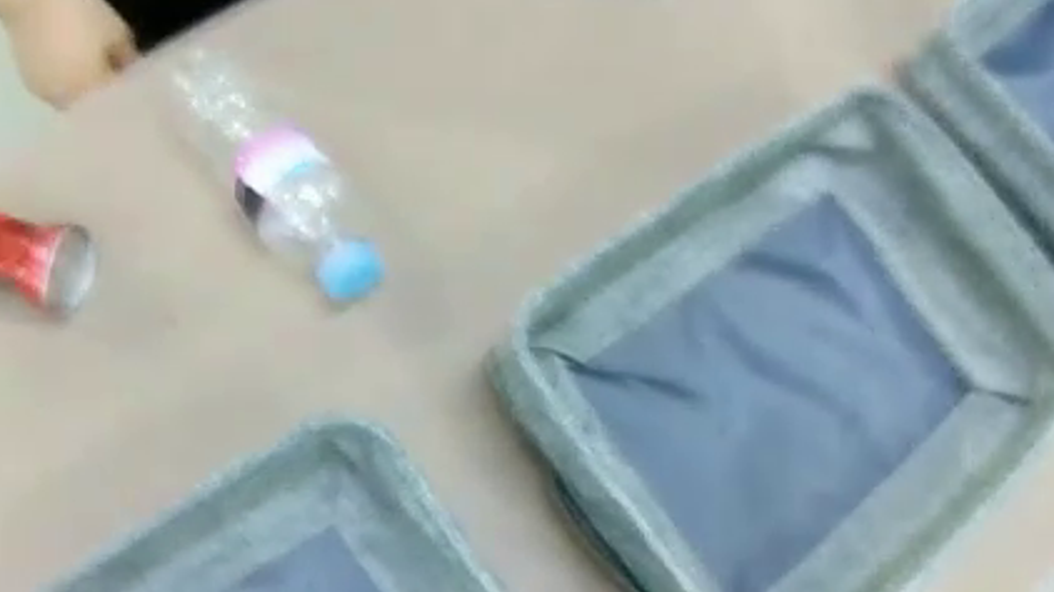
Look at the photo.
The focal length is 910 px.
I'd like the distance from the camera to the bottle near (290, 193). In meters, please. About 0.452 m.
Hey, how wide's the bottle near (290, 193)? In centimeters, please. About 5.1 cm.
